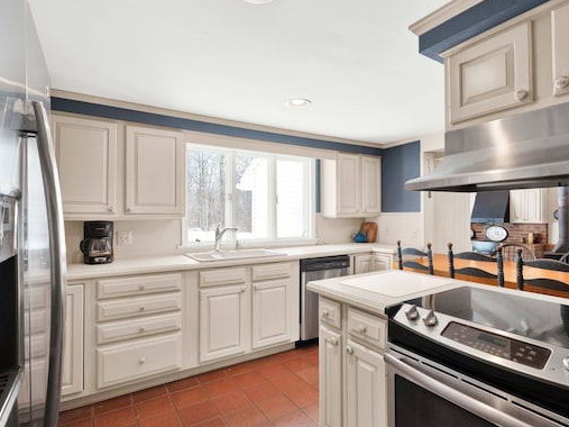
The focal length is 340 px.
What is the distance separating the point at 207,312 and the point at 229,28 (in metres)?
2.05

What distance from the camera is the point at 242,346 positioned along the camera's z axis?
9.58 feet

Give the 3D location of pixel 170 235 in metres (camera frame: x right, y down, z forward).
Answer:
(-1.08, 0.21, 3.31)

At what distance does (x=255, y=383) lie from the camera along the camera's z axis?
2602mm

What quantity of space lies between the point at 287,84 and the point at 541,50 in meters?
1.55

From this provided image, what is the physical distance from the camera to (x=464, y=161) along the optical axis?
4.64 feet

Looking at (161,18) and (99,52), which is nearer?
(161,18)

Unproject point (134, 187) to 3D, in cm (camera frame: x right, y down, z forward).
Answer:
(-121, -21, 284)

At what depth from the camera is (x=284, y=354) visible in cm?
314

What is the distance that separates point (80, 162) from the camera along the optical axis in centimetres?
263

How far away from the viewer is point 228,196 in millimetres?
3664

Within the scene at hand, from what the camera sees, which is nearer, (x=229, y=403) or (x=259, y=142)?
(x=229, y=403)

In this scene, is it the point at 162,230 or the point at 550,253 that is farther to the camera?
the point at 550,253

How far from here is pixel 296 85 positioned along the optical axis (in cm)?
245

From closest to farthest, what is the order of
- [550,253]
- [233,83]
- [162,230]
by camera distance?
[233,83] → [162,230] → [550,253]

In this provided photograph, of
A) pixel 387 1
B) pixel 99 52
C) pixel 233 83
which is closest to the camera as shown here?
pixel 387 1

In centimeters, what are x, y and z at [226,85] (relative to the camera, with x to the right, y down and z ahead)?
(-41, -92, 249)

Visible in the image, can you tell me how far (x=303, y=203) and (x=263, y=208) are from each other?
577 mm

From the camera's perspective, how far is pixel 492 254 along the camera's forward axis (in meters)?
4.50

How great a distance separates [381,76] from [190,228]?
7.45ft

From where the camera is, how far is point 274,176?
155 inches

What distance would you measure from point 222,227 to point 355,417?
7.78ft

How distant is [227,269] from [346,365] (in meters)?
1.53
